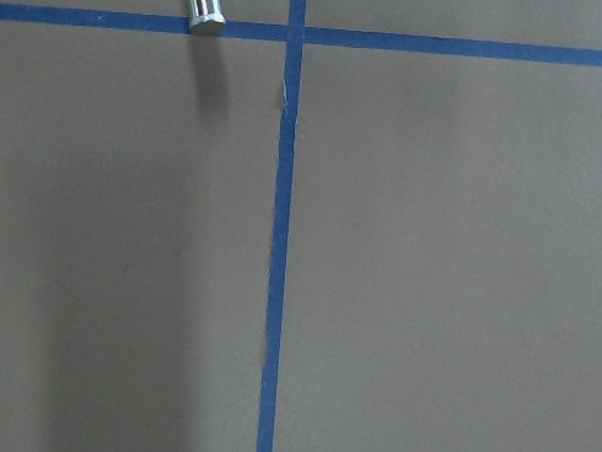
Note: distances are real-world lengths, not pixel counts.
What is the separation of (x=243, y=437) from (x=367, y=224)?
153 millimetres

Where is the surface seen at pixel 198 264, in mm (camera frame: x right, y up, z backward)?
(-63, -24, -349)

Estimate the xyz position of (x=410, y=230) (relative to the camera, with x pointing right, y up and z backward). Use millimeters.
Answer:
(68, -3, -353)

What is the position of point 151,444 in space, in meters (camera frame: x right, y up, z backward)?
(-0.092, -0.134, -0.353)

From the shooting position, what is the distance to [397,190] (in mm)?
351

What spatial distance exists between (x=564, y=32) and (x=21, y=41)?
0.332 meters

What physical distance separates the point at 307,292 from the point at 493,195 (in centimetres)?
13.0

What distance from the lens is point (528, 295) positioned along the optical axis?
14.12 inches

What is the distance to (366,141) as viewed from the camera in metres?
0.349

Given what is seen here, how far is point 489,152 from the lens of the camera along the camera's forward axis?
353 millimetres

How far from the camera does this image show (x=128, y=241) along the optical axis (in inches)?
13.62

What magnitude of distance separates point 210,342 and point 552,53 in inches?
10.89

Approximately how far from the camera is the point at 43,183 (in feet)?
1.121

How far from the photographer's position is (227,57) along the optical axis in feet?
1.124

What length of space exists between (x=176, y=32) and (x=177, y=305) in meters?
0.166

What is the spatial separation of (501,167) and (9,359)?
1.066 ft

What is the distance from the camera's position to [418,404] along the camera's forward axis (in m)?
0.359

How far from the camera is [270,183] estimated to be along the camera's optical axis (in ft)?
1.141
